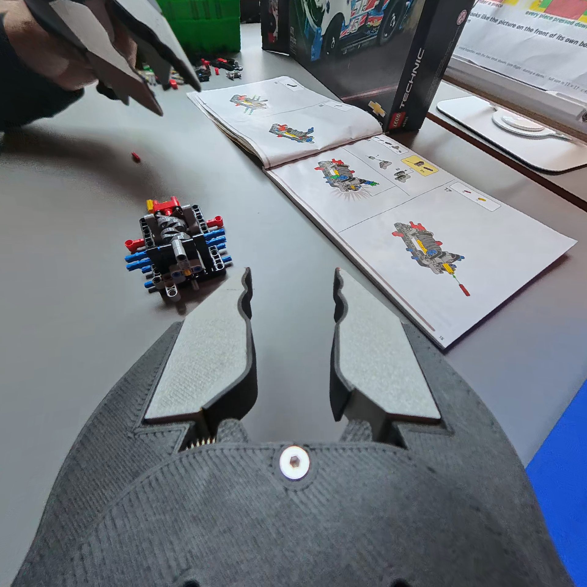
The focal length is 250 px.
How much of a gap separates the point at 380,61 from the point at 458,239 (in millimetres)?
276

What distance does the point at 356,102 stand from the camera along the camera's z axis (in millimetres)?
393

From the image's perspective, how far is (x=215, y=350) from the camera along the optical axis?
8.1cm

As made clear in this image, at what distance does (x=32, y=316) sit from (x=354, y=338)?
0.241m

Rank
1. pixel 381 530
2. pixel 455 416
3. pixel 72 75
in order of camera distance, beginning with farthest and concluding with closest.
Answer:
1. pixel 72 75
2. pixel 455 416
3. pixel 381 530

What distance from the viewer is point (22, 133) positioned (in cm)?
32.8

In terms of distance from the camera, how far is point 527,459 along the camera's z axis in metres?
0.147

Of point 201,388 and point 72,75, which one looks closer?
point 201,388

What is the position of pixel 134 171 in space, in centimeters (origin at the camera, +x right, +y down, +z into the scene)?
(-18.7, -14.3, 29.1)

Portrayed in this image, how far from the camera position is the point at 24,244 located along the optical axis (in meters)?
0.224

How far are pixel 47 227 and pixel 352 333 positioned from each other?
30.9cm

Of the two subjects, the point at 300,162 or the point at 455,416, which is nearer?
the point at 455,416

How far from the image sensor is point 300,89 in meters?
0.439

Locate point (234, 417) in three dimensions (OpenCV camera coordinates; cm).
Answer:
(-1.7, 3.6, 7.1)

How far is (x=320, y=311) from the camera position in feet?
0.650

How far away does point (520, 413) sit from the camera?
6.32 inches

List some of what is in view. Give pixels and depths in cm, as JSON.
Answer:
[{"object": "green bin", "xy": [203, 25], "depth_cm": 48.9}, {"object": "open instruction booklet", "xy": [365, 197], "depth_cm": 27.2}]

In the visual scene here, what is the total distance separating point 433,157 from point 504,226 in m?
0.142
